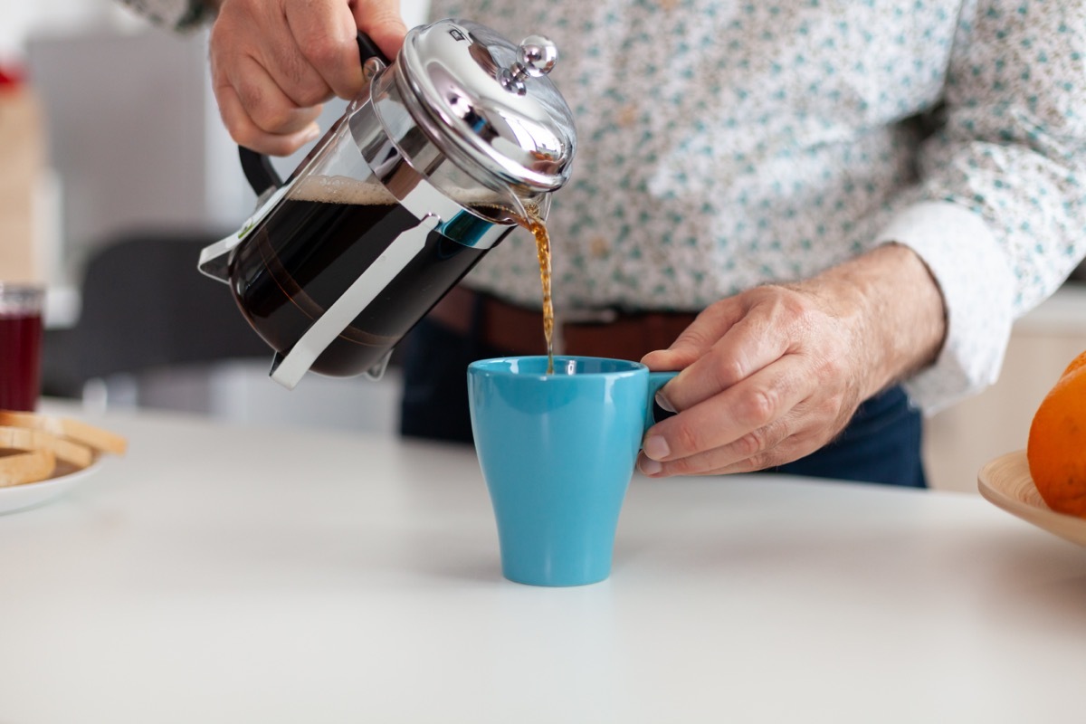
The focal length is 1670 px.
The actual length of the blue ceramic mug is close to 104 millimetres.
The actual length of the french press is close to 191 millimetres.
The actual length of the french press lid is close to 93 millimetres.
